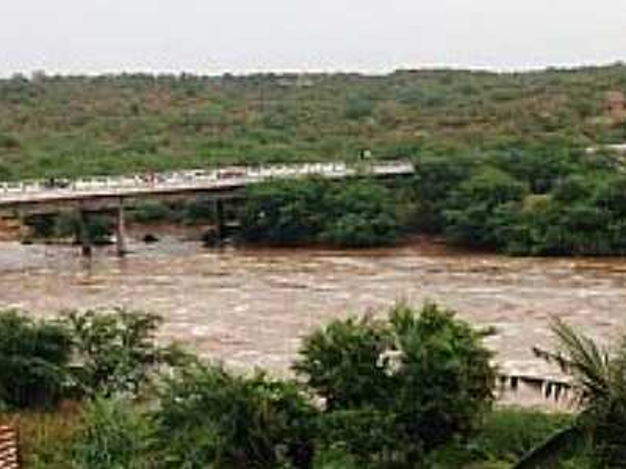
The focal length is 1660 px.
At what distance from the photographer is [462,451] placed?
22.6m

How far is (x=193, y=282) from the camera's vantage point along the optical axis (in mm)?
48886

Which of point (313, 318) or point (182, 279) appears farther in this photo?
point (182, 279)

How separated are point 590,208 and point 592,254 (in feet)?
6.56

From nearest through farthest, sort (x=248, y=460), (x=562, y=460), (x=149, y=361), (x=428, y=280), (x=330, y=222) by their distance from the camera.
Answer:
(x=562, y=460) → (x=248, y=460) → (x=149, y=361) → (x=428, y=280) → (x=330, y=222)

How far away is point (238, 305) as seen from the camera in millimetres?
42119

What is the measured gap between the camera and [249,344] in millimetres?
35163

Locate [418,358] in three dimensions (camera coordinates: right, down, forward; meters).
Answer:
(1.45, 1.71, 22.80)

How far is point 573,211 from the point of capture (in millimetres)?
55309

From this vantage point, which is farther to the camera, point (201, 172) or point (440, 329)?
point (201, 172)

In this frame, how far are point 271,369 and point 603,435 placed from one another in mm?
24651

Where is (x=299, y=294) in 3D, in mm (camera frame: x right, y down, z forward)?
(-358, 1623, 44602)

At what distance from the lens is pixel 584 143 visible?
7527 centimetres

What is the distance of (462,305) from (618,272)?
918 cm

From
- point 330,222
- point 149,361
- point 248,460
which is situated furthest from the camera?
point 330,222

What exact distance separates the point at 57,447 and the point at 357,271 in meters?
33.5

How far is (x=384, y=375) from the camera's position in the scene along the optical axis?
76.4 feet

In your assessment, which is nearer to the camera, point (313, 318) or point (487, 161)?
point (313, 318)

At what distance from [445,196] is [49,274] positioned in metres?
17.5

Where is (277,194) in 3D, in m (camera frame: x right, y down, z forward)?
(-1.31, -1.49, 61.80)

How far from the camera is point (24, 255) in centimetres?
5950

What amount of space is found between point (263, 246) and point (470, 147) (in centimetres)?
1450

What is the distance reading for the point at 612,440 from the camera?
21.6 feet
